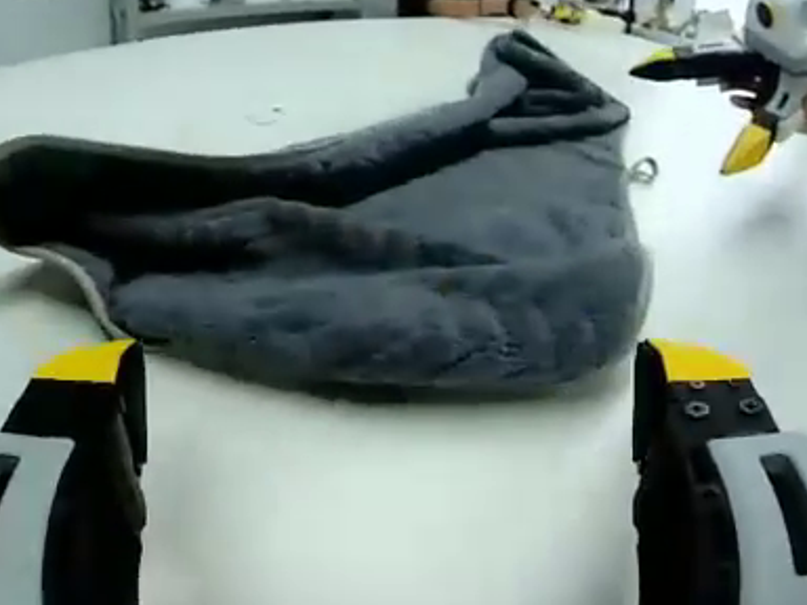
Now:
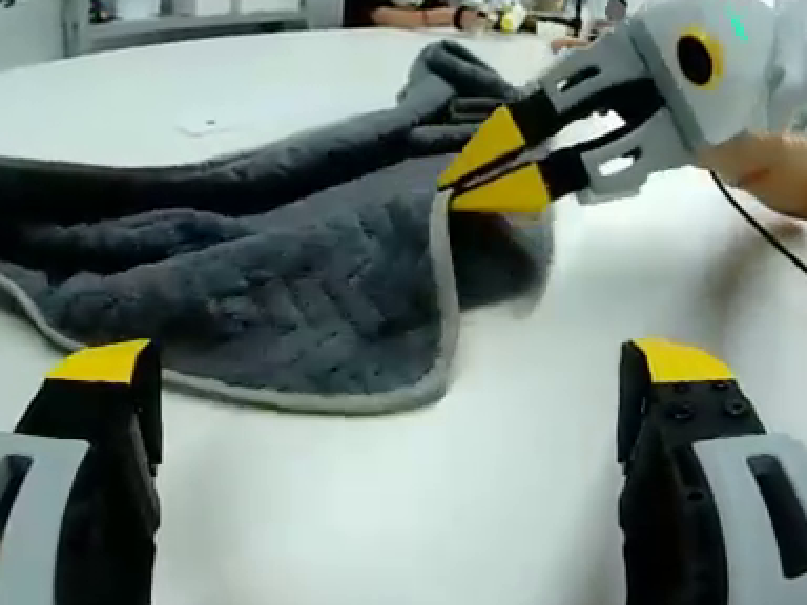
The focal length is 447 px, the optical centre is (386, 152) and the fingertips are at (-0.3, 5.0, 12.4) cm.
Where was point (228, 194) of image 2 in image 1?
[311, 184]
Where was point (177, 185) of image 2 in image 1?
[256, 175]
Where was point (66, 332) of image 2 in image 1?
[127, 325]
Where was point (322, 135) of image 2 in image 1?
[406, 126]
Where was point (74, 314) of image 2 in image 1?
[144, 305]
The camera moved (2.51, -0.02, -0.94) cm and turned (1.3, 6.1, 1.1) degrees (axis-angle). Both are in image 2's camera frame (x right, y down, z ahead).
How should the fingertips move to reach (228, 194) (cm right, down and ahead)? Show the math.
Match in image 1: (311, 184)
Lens distortion: too large to triangulate
Depth by eye ≈ 24.8 cm
Right of the camera ≈ -9.2 cm
Down from the camera ≈ 2.4 cm
From the fingertips = (right, down, depth) − fingertips = (-9.2, 2.4, 24.8) − (-0.3, 5.0, 12.4) = (-8.9, -2.6, 12.4) cm
Would the fingertips close on that exact spot? no
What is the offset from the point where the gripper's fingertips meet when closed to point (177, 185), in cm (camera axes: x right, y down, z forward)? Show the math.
Match in image 1: (256, 175)
Lens distortion: too large to triangulate
Depth by eye ≈ 22.5 cm
Right of the camera ≈ -11.4 cm
Down from the camera ≈ 1.8 cm
From the fingertips = (right, down, depth) − fingertips = (-11.4, 1.8, 22.5) − (-0.3, 5.0, 12.4) = (-11.1, -3.2, 10.1) cm
Would the fingertips close on that exact spot? no
